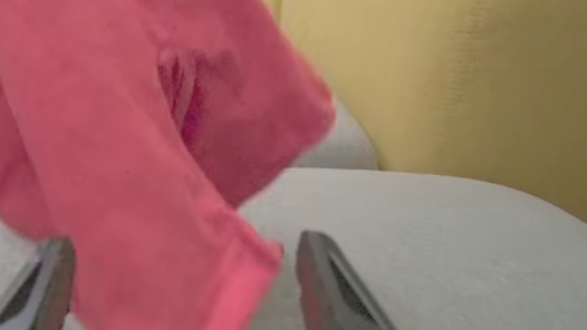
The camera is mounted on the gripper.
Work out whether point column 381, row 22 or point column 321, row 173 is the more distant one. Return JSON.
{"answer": "point column 381, row 22"}
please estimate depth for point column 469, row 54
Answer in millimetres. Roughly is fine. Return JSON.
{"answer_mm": 645}
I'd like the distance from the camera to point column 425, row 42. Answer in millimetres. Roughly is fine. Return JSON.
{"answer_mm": 692}
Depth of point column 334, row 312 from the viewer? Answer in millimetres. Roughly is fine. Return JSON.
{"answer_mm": 86}
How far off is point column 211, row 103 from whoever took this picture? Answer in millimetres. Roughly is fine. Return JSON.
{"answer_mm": 230}
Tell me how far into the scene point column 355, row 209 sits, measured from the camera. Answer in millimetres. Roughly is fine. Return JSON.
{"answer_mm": 432}
